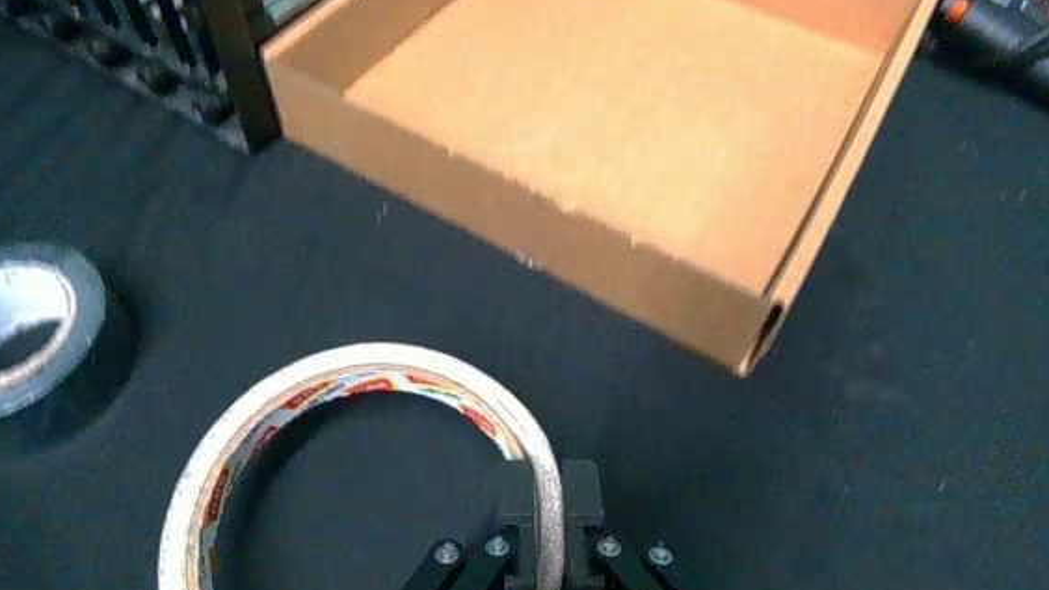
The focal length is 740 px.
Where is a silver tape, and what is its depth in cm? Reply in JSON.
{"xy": [26, 337], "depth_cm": 23.3}
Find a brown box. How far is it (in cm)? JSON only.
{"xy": [631, 82], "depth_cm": 31.9}
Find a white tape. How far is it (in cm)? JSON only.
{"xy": [350, 371], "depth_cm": 19.3}
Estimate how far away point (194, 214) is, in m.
0.27
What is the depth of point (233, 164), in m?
0.28
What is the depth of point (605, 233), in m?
0.22
